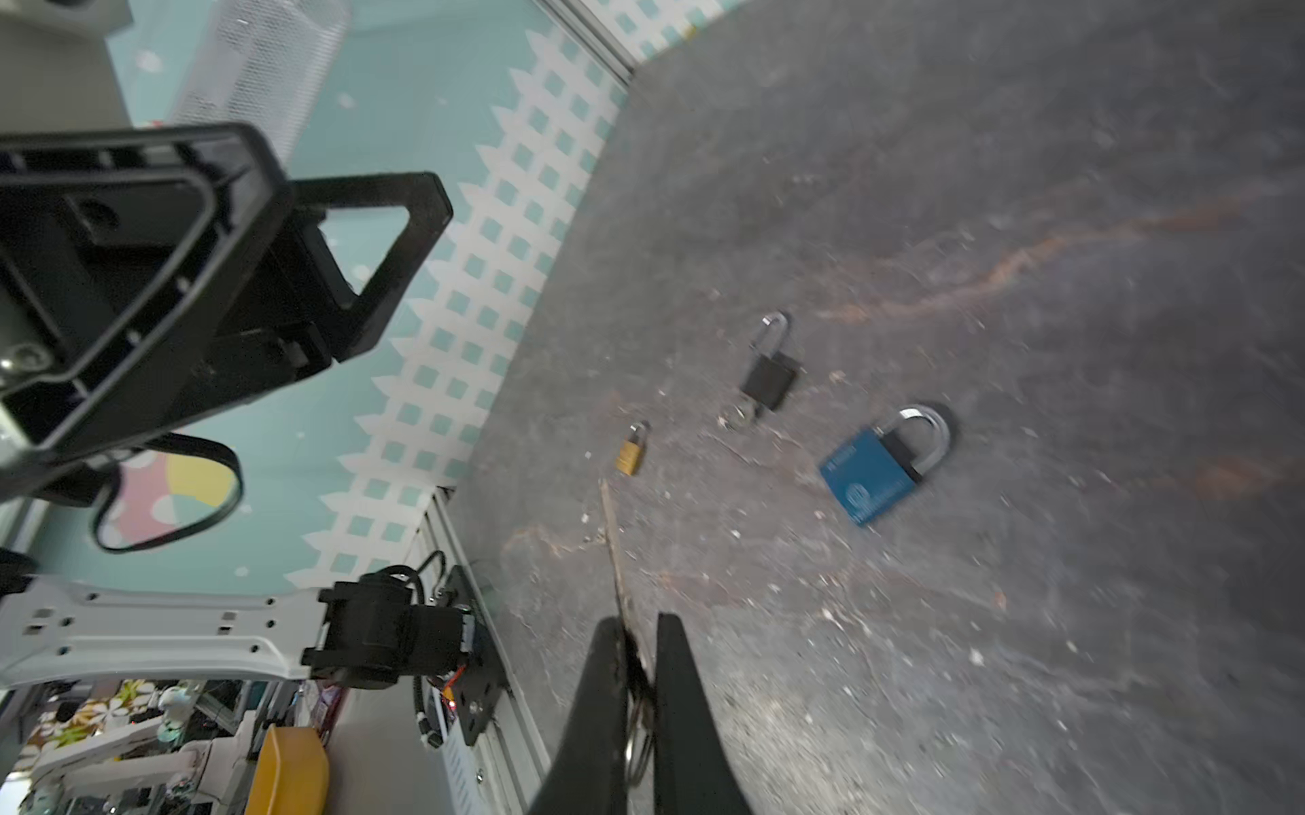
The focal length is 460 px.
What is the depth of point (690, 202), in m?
0.47
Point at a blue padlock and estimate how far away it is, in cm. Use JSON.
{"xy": [867, 479], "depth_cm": 23.2}
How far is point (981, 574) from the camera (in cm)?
19.7
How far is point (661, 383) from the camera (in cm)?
40.6
